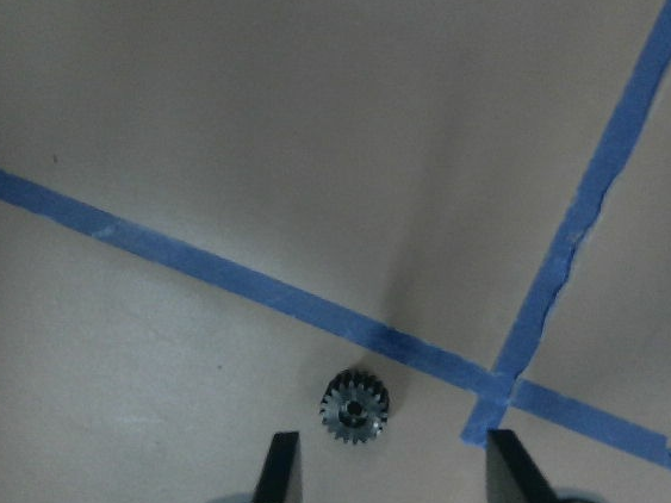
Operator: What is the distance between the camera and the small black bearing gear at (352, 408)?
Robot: 17.9 cm or so.
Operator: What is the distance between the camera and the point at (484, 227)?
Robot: 17.0 cm or so.
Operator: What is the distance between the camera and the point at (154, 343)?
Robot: 19.3 cm or so.
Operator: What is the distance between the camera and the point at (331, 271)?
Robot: 17.9 cm or so.
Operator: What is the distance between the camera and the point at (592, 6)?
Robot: 15.7 cm or so.
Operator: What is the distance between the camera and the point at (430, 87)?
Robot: 16.6 cm or so.
